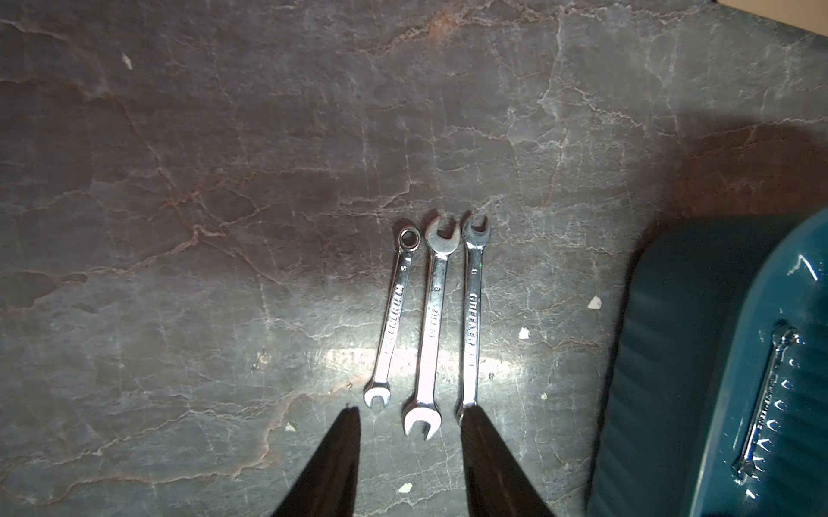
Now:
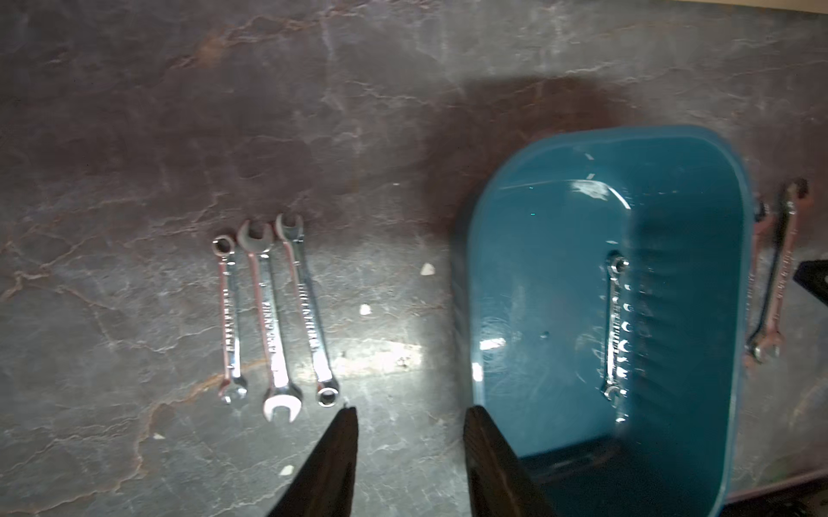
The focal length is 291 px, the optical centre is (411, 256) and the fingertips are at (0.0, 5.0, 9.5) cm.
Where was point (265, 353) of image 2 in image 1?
[417, 360]
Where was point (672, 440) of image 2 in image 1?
out of view
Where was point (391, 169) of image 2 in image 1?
[587, 189]
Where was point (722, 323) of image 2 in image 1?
out of view
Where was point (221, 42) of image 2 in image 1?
[455, 19]
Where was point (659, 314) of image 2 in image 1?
[822, 399]
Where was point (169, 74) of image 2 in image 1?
[396, 44]
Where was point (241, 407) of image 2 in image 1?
[378, 412]
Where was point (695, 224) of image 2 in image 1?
out of view
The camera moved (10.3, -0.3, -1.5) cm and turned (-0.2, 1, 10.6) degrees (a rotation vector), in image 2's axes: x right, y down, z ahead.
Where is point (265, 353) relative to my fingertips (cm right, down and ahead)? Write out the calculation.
Same point in image 1: (417, 360)
Lens distortion: small
With the camera's turn undone = (417, 360) rotated by (0.2, -1, -10.6) degrees = (431, 356)
Disparity in x = 431 - 265 = 166 px
Pixels from centre = 431 - 411 = 20 px
Depth = (focal length · move right - pixels from centre · move ahead) / disparity = (291 · 10.3 - 20 · (-1.5)) / 166 = (2997.3 - (-30)) / 166 = 3027.3 / 166 = 18.2 cm
Right of the camera ≈ -9.1 cm
Down from the camera ≈ 5.8 cm
From the fingertips = (right, down, depth) - fingertips = (-9.1, 5.8, 18.2) - (0.0, 5.0, 9.5) = (-9.1, 0.8, 8.7) cm
Between the fingers? no
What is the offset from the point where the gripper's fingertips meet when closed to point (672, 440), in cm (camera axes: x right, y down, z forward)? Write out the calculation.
Same point in image 1: out of view, so can't triangulate
Depth by eye ≈ 19.9 cm
Right of the camera ≈ 18.0 cm
Down from the camera ≈ 11.9 cm
From the fingertips = (right, down, depth) - fingertips = (18.0, 11.9, 19.9) - (0.0, 5.0, 9.5) = (18.0, 6.9, 10.4) cm
Between the fingers? no
